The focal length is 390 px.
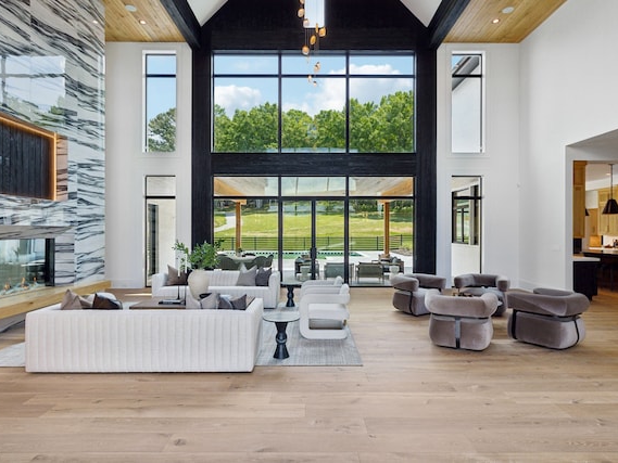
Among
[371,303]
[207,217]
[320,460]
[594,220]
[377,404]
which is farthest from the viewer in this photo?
[594,220]

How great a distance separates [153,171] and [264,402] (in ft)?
25.2

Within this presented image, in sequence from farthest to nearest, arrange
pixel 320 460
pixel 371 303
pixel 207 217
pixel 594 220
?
pixel 594 220, pixel 207 217, pixel 371 303, pixel 320 460

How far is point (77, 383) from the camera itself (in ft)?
12.4

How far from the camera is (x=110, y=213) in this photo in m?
9.52

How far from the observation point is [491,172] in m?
9.48

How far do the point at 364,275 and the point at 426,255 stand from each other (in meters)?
1.61

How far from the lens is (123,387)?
3690 millimetres

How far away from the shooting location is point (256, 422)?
302 centimetres

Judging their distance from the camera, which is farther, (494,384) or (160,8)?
(160,8)

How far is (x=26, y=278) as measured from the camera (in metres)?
6.71

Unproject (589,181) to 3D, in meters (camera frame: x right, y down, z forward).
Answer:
(9.00, -1.61, 12.21)

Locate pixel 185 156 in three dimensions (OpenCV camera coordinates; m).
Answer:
(-3.04, -1.84, 9.54)

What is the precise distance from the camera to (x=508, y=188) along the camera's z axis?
9462mm

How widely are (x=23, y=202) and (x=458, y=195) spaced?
29.7ft

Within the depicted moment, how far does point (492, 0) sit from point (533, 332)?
21.3ft

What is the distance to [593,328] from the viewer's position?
18.8ft

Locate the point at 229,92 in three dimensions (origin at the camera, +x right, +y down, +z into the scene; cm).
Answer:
(-198, -349, 972)

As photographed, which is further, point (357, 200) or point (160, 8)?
point (357, 200)

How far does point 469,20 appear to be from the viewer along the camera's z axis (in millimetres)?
8325

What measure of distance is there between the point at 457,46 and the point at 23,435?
10.7m

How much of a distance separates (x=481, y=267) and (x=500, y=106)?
402 centimetres

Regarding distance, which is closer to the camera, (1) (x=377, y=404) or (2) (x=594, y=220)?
(1) (x=377, y=404)
